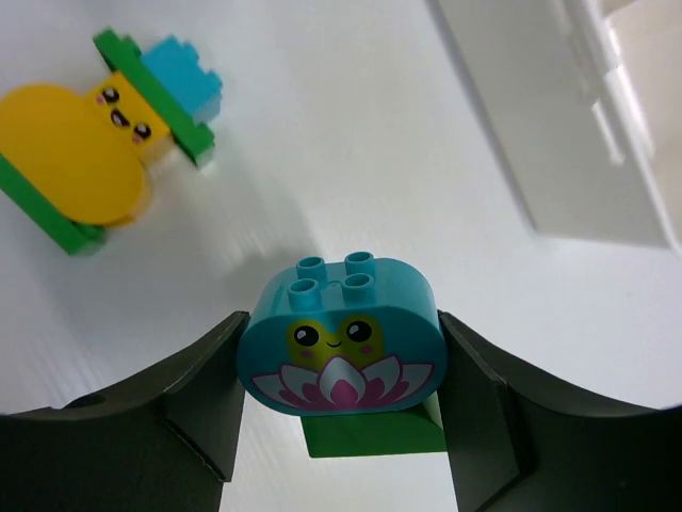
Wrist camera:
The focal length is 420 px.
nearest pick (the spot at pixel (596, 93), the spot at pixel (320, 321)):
the spot at pixel (320, 321)
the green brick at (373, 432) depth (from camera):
13.3 cm
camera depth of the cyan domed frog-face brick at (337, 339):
11.6 cm
